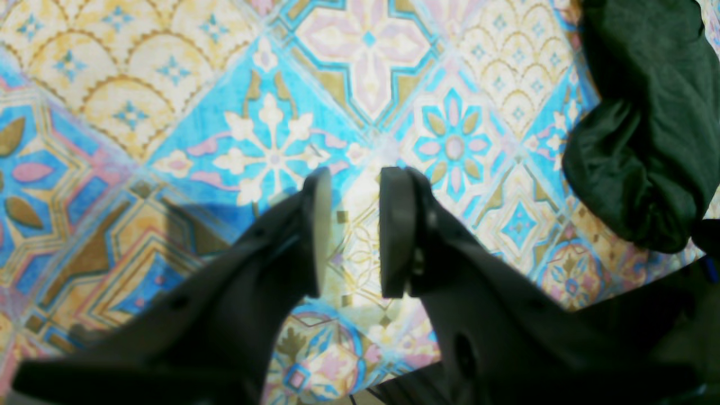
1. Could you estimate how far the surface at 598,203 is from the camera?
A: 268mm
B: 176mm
A
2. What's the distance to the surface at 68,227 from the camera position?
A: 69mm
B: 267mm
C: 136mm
C
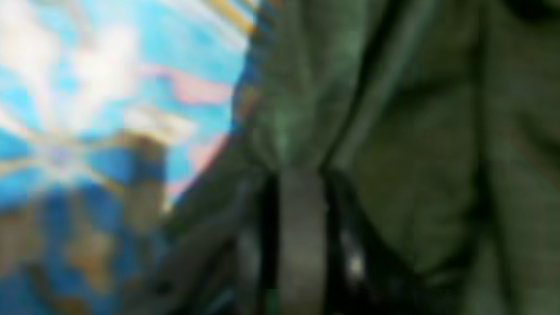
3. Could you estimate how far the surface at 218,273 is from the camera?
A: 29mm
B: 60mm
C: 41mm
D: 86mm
D
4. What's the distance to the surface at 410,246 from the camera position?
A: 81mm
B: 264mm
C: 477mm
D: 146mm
D
